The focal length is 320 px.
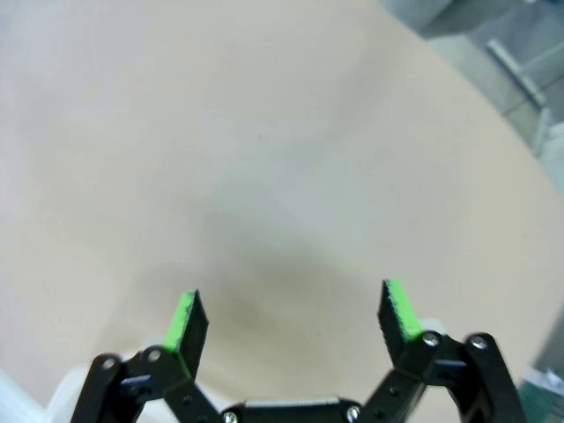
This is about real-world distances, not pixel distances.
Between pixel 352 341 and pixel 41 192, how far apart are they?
1.104 feet

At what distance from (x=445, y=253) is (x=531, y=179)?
17.5cm

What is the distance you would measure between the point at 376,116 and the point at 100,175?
0.27 metres

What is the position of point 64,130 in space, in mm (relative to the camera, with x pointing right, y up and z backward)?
(-212, 86, -254)

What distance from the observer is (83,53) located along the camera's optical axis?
10.09 inches

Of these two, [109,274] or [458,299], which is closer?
[109,274]

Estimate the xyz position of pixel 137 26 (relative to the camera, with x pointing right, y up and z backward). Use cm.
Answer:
(-14.8, 19.7, -26.4)

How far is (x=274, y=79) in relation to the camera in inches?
11.01

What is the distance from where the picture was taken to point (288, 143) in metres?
0.28

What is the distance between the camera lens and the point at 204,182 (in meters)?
0.27

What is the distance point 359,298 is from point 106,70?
0.33 metres

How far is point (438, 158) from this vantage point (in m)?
0.30

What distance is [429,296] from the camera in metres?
0.30

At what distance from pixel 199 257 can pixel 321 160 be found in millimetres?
137

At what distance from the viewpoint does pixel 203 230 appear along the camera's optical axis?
0.27 metres

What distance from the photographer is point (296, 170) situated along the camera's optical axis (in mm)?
281

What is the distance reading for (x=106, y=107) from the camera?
260 millimetres

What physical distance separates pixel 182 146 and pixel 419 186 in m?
0.23

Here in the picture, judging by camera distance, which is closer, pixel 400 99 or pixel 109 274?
pixel 109 274

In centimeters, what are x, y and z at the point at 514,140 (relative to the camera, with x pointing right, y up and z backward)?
(28.9, 9.7, -31.6)
